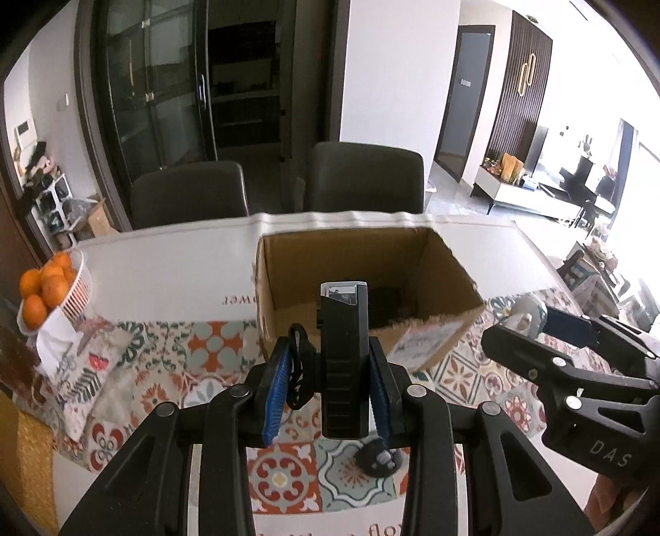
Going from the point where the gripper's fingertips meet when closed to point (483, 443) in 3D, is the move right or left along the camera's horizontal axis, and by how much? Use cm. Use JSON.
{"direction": "right", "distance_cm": 4.6}

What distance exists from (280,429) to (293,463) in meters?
0.049

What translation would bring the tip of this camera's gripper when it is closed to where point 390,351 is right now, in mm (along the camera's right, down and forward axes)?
(66, 40, 123)

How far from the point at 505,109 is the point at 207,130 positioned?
2686mm

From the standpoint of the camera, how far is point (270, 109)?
8.330 ft

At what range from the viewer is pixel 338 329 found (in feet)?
0.350

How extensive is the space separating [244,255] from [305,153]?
4.065 ft

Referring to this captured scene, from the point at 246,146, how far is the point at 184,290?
313.6 cm

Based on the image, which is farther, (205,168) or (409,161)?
(409,161)

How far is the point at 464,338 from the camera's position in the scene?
1.261 feet

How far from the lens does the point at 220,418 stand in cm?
6.3

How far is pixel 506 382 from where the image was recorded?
32.4 centimetres

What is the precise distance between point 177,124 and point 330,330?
63.43 inches

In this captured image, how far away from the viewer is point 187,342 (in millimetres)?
355

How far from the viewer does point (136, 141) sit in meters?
1.067

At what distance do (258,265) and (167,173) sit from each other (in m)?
0.543

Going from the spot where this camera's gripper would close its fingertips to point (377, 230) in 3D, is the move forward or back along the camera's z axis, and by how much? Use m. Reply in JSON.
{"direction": "forward", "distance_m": 0.190}

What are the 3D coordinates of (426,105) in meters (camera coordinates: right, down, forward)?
(0.554, -0.976, 1.087)

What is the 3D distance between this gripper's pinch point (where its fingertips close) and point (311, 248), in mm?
206

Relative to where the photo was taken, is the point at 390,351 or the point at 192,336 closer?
the point at 390,351

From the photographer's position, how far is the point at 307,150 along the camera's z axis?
57.24 inches

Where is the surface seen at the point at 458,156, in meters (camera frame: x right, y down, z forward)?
(1.866, -1.776, 2.957)

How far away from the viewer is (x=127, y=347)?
0.330 m

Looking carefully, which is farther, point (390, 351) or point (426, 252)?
point (426, 252)

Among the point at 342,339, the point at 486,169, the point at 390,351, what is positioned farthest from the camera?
the point at 486,169

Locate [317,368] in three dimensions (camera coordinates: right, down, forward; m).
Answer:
(-0.004, 0.039, 0.108)

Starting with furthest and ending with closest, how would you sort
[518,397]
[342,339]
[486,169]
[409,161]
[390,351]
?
1. [486,169]
2. [409,161]
3. [518,397]
4. [390,351]
5. [342,339]
